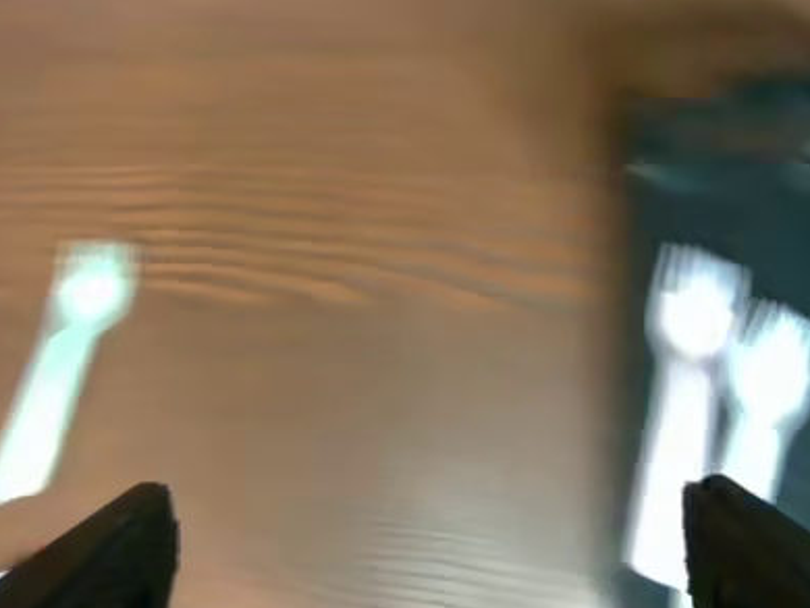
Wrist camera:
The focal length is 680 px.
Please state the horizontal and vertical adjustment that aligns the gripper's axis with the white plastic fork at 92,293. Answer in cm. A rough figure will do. left 21, then down 11
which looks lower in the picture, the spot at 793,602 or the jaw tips the spot at 793,602
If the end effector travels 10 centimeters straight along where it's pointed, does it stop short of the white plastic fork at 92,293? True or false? true
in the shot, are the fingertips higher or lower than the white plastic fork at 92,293 lower
